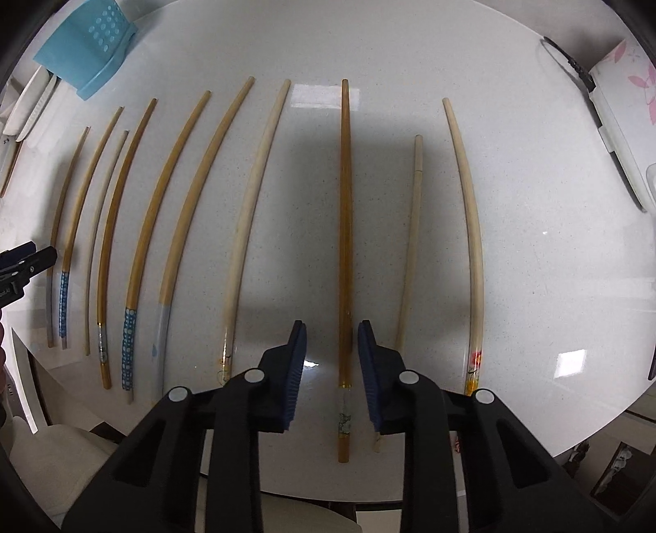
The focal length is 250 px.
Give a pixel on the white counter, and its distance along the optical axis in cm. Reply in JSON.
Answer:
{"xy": [533, 245], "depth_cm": 12.8}

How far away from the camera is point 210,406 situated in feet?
0.212

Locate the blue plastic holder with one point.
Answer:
(88, 44)

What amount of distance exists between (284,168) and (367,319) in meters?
0.092

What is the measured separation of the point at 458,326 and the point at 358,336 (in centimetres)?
5.9

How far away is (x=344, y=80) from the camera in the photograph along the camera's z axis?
13.2 centimetres

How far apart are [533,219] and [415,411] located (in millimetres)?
150

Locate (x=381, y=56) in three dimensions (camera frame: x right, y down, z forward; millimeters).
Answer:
(35, -158, 134)

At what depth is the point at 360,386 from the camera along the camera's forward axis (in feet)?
0.409

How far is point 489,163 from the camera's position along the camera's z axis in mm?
130

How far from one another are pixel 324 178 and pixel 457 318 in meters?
0.105

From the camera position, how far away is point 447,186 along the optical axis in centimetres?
12.9

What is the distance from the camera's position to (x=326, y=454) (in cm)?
12.2

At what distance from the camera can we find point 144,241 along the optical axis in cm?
12.7

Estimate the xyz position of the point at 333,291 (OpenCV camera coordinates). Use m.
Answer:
(0.000, 0.011, 0.126)

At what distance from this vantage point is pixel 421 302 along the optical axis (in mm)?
126
